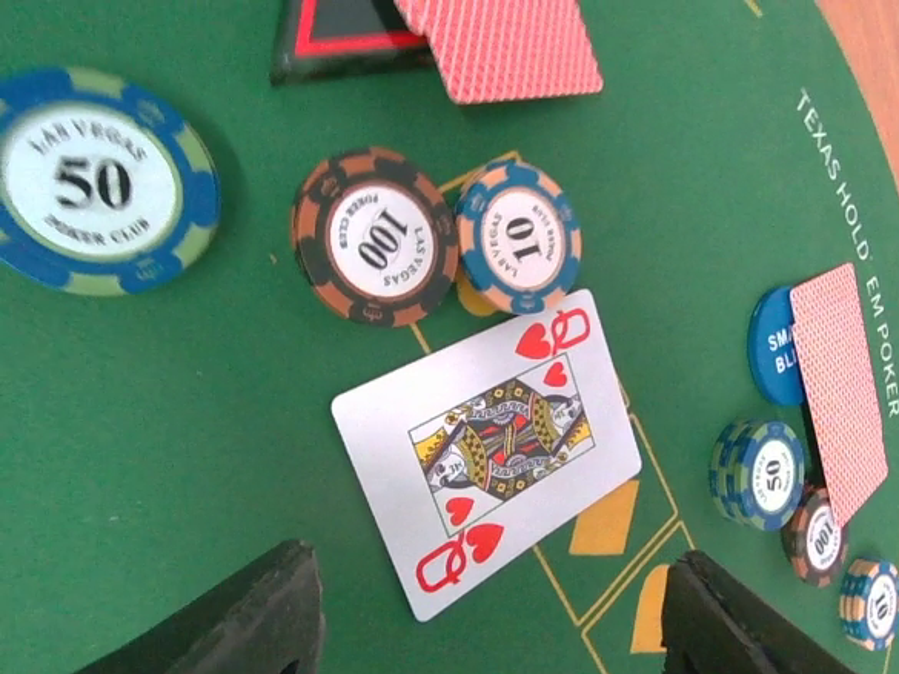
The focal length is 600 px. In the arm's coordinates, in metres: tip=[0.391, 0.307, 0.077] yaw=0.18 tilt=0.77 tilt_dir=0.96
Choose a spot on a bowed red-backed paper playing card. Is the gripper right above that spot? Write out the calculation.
Bowed red-backed paper playing card: pixel (500, 49)
Where the gripper would land: (358, 518)
Gap right in the picture ≈ 0.029 m
Gap up in the picture ≈ 0.120 m
Picture right, in the arm's axes = (cos(yaw), sin(yaw)) = (cos(0.18), sin(0.18)) = (0.984, 0.179)
Picture up, in the arm's axes = (-sin(yaw), cos(yaw)) = (-0.179, 0.984)
Move = gap right · picture right + gap up · picture up = 0.029 · (0.984, 0.179) + 0.120 · (-0.179, 0.984) = (0.007, 0.123) m
New position = tip + move = (0.391, 0.307) + (0.007, 0.123) = (0.398, 0.430) m
Distance to move = √(0.007² + 0.123²) = 0.123 m
Lined up (within 0.02 m)? 0.123 ≥ 0.02, so no
